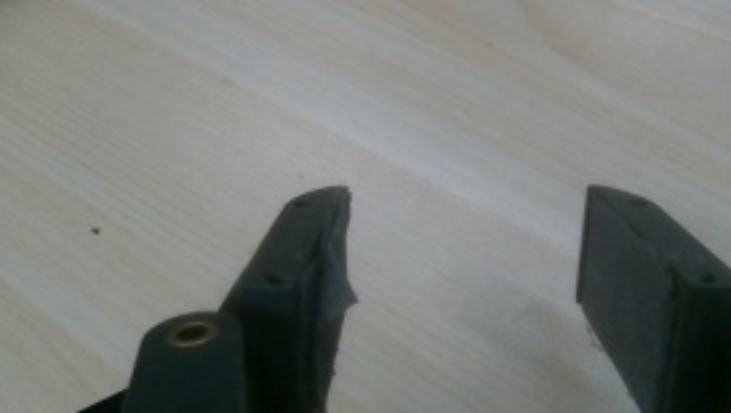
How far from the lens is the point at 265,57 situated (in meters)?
0.179

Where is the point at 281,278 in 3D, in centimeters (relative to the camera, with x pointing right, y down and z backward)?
(-1.0, 0.9, -7.5)

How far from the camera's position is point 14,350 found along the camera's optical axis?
0.515 feet

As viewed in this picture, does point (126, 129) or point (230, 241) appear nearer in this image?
point (230, 241)

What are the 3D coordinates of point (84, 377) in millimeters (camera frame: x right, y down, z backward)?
(-69, 42, -151)

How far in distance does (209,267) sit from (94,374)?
0.122 ft

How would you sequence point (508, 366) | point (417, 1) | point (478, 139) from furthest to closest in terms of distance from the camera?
point (417, 1) → point (478, 139) → point (508, 366)

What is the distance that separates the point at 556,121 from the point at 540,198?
23 millimetres

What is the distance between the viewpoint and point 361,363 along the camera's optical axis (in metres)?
0.139

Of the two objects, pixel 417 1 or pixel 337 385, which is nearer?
pixel 337 385

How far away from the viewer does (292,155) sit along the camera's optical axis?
0.164 metres

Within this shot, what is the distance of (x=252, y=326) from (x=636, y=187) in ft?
0.360

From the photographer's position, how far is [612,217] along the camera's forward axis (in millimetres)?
83

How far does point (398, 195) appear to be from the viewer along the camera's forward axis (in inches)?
6.04

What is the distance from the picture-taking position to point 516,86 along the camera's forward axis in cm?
15.9

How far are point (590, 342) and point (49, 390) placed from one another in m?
0.132

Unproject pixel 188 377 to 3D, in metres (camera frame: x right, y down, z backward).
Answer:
(-0.018, 0.018, -0.062)

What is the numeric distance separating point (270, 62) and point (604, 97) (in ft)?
0.322

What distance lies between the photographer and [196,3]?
0.633 ft

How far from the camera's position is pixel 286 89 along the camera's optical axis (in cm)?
17.3

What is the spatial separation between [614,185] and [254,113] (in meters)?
0.102

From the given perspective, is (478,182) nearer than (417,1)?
Yes

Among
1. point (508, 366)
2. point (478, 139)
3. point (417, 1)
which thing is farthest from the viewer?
point (417, 1)
